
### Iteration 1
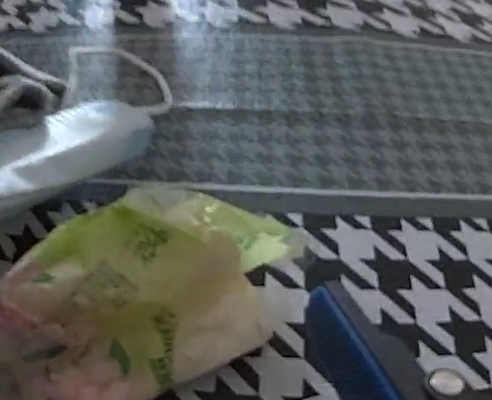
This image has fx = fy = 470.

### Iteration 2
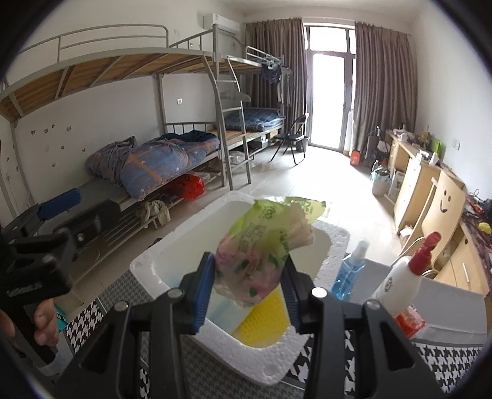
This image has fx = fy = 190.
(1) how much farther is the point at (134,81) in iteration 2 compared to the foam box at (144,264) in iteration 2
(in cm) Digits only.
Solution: 141.0
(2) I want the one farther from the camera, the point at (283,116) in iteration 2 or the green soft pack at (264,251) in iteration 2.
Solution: point at (283,116) in iteration 2
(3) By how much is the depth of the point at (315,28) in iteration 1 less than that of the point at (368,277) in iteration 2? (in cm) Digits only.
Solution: 6.4
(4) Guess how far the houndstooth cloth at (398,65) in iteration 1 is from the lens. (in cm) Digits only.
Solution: 22.5
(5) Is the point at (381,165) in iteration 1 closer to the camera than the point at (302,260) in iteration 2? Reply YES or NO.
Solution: YES
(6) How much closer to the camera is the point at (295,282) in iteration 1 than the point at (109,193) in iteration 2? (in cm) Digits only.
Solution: 105.5
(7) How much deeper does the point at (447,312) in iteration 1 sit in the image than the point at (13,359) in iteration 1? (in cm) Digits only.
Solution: 3.9
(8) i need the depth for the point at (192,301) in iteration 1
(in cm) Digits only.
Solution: 11.9
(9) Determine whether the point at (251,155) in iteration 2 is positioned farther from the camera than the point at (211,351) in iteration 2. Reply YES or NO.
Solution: YES
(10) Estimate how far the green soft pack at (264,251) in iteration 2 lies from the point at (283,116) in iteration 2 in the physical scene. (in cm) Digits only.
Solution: 359.2
